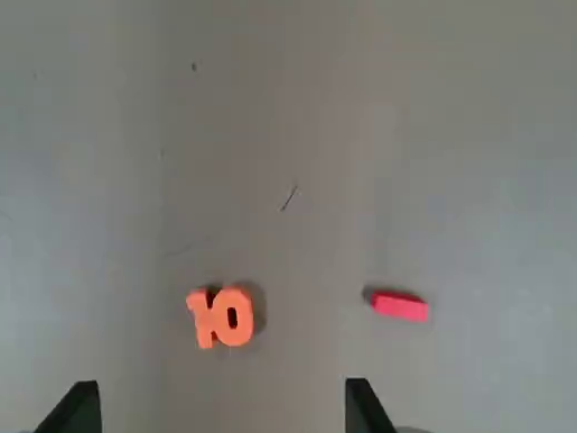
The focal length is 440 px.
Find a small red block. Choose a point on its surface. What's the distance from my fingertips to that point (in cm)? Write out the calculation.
Where the fingertips would meet: pixel (226, 385), depth ~ 15.6 cm
Small red block: pixel (389, 303), depth ~ 26.3 cm
Forward = object depth - fingertip depth = 26.3 - 15.6 = 10.7 cm
Right of the fingertips ~ 9.3 cm
Down from the fingertips ~ -1.2 cm
Distance = sqrt(forward**2 + right**2 + down**2) = sqrt(10.7**2 + 9.3**2 + (-1.2)**2) = 14.2 cm
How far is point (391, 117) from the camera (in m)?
0.257
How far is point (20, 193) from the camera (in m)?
0.285
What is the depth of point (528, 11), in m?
0.242
